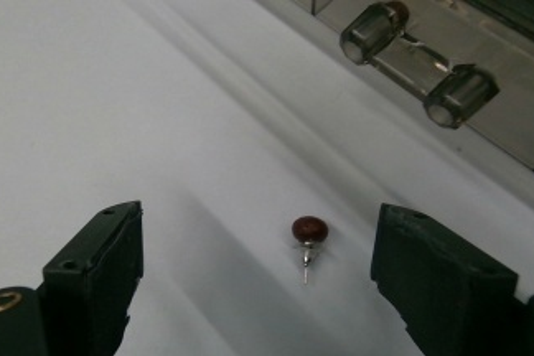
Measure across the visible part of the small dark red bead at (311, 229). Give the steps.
Physical size ≈ 1.1 cm
Edge pixels: (292, 229), (327, 229)
Apparent size = 327 - 292 = 35 px
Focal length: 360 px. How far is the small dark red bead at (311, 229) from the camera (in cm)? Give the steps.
Depth = focal length · physical size / apparent size = 360 · 1.1 / 35 = 11.3 cm
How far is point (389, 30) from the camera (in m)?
0.082
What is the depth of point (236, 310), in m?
0.115
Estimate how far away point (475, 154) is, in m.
0.117
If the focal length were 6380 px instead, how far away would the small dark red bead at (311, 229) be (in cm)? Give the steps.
Depth = focal length · physical size / apparent size = 6380 · 1.1 / 35 = 200.5 cm
